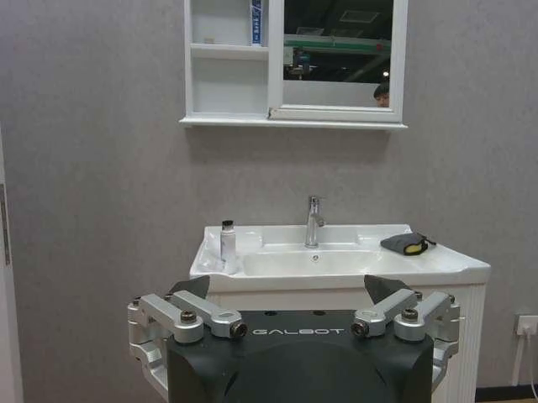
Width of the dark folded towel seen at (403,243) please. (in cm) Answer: Roughly 7.8 cm
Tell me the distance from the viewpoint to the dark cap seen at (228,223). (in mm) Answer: Roughly 898 mm
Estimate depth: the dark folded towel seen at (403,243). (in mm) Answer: Roughly 1115 mm
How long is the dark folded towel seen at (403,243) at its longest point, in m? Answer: Roughly 0.168 m
